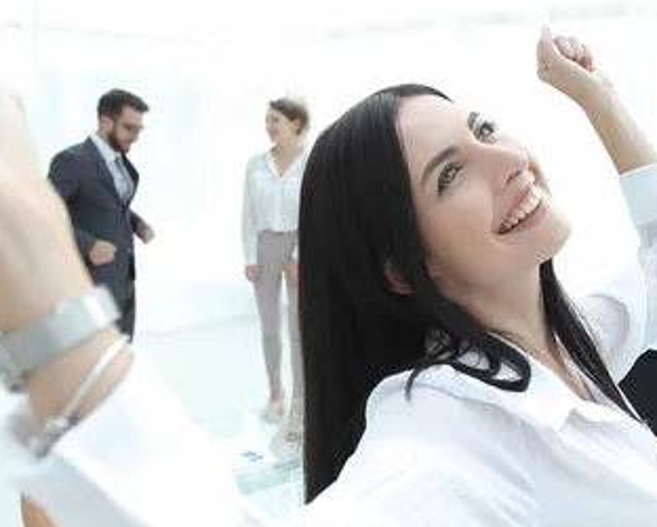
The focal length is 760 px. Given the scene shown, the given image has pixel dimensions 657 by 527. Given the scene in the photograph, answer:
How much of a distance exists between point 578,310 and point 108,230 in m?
2.99

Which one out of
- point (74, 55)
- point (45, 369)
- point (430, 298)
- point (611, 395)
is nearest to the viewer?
point (45, 369)

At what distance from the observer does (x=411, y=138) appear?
83 cm

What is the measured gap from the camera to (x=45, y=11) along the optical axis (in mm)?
5613

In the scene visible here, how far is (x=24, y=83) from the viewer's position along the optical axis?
5.66 metres

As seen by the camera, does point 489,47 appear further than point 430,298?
Yes

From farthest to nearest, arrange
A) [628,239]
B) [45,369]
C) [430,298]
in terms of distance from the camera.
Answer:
[628,239], [430,298], [45,369]

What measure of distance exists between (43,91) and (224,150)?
64.0 inches

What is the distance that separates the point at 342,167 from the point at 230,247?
19.8 ft

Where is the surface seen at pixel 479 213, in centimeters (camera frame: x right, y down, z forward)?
(15, -5, 82)

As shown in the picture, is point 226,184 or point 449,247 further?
point 226,184

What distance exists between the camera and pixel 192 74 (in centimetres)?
649

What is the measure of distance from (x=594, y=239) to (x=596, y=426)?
3.32 m

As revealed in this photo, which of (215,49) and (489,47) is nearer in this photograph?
(489,47)

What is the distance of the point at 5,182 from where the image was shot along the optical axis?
0.43 m

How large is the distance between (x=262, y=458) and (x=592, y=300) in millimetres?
1313

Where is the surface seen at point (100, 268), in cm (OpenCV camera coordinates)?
(-112, 3, 363)

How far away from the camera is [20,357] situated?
414mm

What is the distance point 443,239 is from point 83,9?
5.71 metres

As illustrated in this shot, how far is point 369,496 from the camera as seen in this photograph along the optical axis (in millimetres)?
546

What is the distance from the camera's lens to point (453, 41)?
466cm

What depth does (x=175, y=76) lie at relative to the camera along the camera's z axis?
6.42 meters

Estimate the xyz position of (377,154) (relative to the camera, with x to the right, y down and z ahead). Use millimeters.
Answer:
(49, -112, 822)
